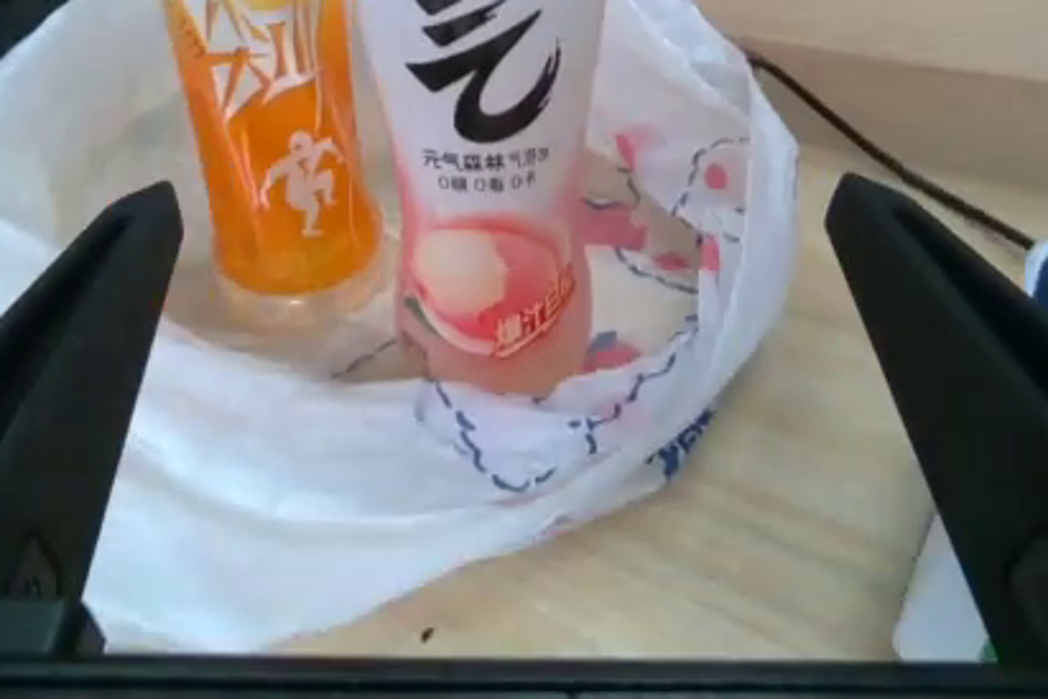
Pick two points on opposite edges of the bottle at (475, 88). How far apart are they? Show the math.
Actual span ≈ 5.6 cm
Edge pixels: (381, 88), (590, 88)
Apparent span = 590 − 381 = 209 px
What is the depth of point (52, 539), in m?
0.08
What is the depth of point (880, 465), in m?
0.26
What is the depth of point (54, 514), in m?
0.08
